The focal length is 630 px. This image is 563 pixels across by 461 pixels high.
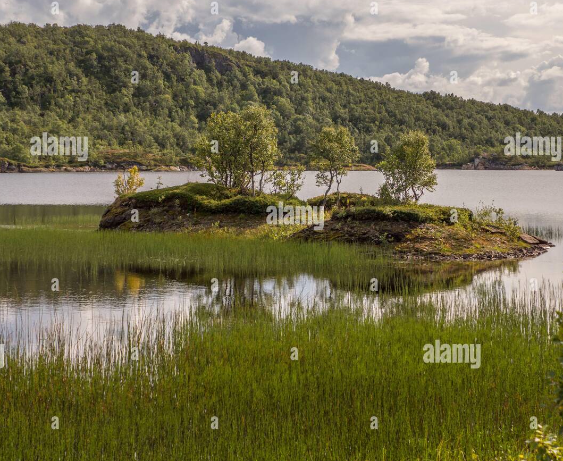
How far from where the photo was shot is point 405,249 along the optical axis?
89.4 ft

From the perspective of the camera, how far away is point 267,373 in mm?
9830

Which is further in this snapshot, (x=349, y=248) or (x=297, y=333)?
(x=349, y=248)

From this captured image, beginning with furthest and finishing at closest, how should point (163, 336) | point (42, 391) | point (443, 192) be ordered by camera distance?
1. point (443, 192)
2. point (163, 336)
3. point (42, 391)

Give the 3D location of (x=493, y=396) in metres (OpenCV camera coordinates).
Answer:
(3.05, 2.38, 9.02)

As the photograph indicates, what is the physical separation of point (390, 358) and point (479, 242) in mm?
19691

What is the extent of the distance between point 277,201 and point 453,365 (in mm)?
25005

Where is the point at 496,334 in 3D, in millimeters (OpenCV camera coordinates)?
(4129, 1992, 12070)

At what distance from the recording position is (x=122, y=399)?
868 centimetres

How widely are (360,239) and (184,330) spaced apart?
17.6 meters

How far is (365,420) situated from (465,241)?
2155 cm

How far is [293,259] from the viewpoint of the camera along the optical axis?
80.2 ft

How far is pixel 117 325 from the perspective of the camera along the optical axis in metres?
14.6

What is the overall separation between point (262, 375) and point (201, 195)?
2655cm

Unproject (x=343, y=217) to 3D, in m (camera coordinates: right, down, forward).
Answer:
(2.96, -0.64, 30.36)

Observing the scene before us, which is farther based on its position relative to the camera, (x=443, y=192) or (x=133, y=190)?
(x=443, y=192)

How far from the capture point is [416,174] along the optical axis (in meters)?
34.2

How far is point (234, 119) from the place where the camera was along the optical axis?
37.6m

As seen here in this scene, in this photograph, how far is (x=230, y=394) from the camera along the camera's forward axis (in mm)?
9058

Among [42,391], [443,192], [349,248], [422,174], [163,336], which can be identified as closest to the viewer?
[42,391]

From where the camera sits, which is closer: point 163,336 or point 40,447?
point 40,447

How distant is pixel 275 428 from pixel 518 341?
5820 millimetres

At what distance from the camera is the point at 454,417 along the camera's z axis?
27.0 feet
